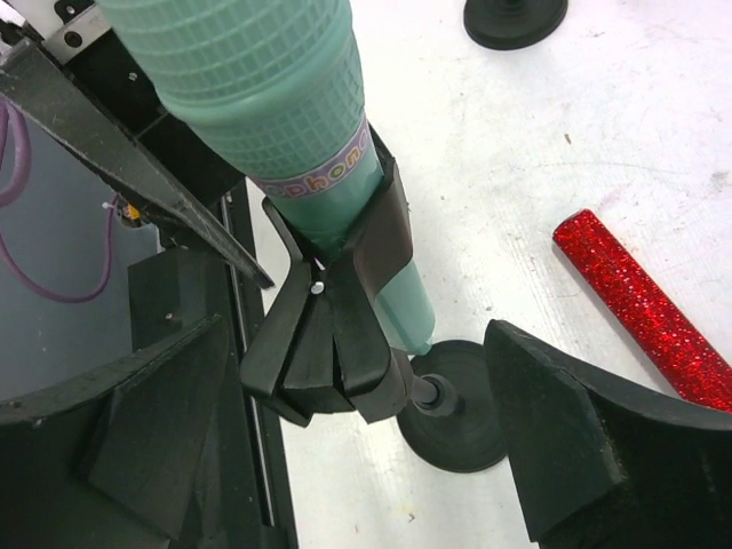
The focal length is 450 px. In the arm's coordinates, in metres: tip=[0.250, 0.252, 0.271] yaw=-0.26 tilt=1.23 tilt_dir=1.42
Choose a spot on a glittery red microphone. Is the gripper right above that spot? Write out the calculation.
Glittery red microphone: pixel (679, 351)
Where the gripper would land: (354, 329)
Offset right in the image ≈ 0.169 m
Offset up in the image ≈ 0.022 m (measured in the arm's xy plane; from this camera angle, the point appears below the landing spot)
Image right, in the arm's axes = (cos(yaw), sin(yaw)) = (cos(-0.26), sin(-0.26)) = (0.966, -0.257)
Image up, in the arm's axes = (-sin(yaw), cos(yaw)) = (0.257, 0.966)
Move = offset right · image right + offset up · image up = 0.169 · (0.966, -0.257) + 0.022 · (0.257, 0.966) = (0.169, -0.022) m
New position = tip + move = (0.250, 0.252) + (0.169, -0.022) = (0.419, 0.230) m
Length of the move = √(0.169² + (-0.022)²) = 0.170 m
Lined up (within 0.02 m)? 0.170 ≥ 0.02, so no
